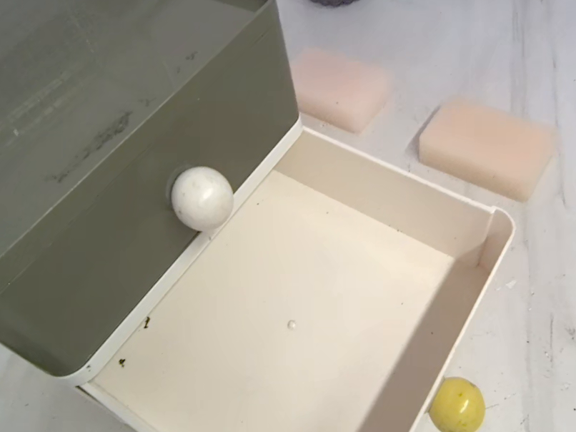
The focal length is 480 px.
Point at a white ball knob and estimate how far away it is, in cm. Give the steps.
Position in the image: (200, 194)
Opposite edges: (171, 199), (232, 199)
Size in pixels = 232 - 171 = 61 px
Actual size: about 2.8 cm
Distance = focal length * actual size / size in pixels = 480 * 2.8 / 61 = 22.0 cm
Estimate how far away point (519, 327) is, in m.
0.377
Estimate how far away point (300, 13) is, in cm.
62.2
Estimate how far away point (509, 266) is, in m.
0.406
